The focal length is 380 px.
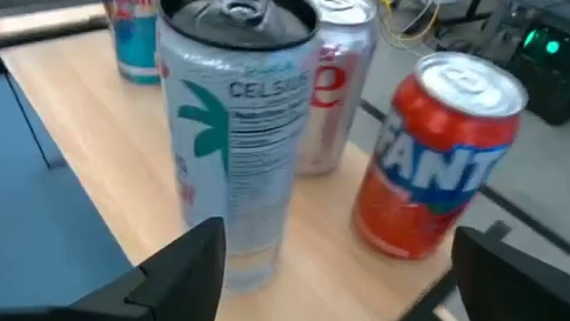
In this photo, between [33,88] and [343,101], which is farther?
[33,88]

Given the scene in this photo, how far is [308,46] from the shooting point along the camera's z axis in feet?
0.440

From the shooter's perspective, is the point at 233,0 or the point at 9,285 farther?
the point at 9,285

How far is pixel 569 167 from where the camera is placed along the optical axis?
1.497m

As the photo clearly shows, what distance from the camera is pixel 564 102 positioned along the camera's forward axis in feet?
5.453

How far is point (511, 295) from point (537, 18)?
216.4cm

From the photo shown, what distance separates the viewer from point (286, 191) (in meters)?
0.179

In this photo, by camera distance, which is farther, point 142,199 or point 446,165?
point 142,199

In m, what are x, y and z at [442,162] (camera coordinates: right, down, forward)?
(0.076, 0.001, 0.179)

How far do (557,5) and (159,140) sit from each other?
7.347 ft

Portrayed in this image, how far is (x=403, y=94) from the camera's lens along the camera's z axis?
19.1cm

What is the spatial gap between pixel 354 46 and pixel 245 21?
10.4 cm

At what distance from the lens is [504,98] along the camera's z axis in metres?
0.175

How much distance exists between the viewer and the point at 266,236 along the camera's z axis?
7.52 inches

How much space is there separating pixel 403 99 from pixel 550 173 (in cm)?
163.0

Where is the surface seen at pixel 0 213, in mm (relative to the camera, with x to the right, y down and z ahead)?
(-296, 56, 412)

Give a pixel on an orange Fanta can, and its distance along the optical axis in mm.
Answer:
(444, 167), 181 mm

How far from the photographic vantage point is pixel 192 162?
6.25 inches
